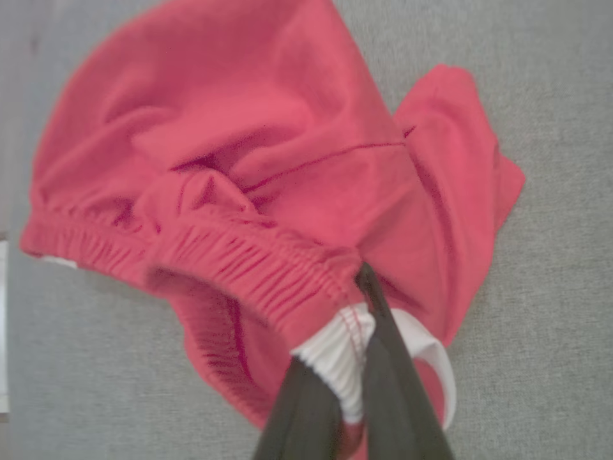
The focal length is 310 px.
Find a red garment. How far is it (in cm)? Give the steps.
Pixel: (228, 159)
Endpoints: (96, 49), (460, 323)
Apparent size = √((460 − 96)² + (323 − 49)²) = 456 px
Real size ≈ 19.4 cm
Distance = focal length × real size ÷ apparent size = 310 × 19.4 ÷ 456 = 13.2 cm
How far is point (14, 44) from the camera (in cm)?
60.3
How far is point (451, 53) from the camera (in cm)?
17.1
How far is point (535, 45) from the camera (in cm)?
16.9
